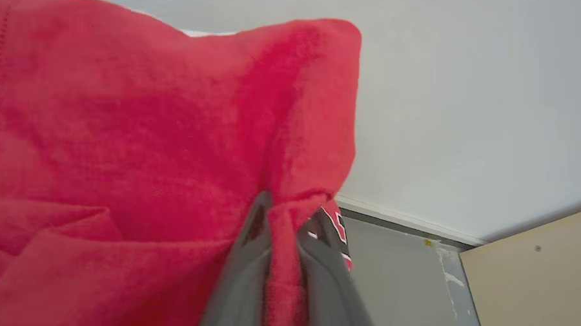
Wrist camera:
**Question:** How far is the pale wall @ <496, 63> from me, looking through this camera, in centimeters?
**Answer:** 37.9 cm

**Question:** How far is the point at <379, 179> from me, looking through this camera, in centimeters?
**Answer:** 55.1 cm

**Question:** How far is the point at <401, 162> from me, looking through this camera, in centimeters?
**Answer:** 51.6 cm

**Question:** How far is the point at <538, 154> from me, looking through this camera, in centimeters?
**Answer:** 48.8 cm

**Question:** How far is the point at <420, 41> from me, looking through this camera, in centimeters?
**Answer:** 36.6 cm

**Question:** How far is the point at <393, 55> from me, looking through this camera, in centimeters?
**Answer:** 38.0 cm

